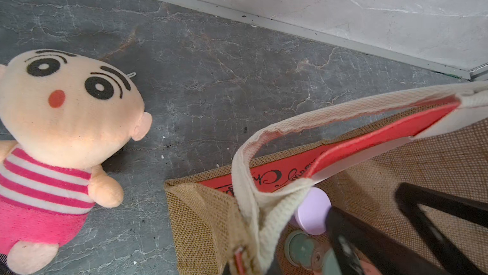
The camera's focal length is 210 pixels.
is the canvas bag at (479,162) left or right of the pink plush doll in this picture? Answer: right
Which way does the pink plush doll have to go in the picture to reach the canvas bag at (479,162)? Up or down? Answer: down
